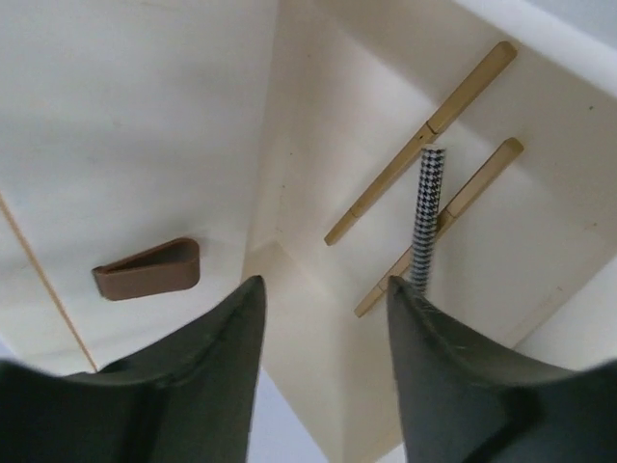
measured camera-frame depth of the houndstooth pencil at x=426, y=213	18 centimeters.
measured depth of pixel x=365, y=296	25 centimeters.
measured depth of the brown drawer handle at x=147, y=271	15 centimeters.
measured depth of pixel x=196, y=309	21 centimeters.
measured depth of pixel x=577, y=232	13 centimeters.
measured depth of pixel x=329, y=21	19 centimeters.
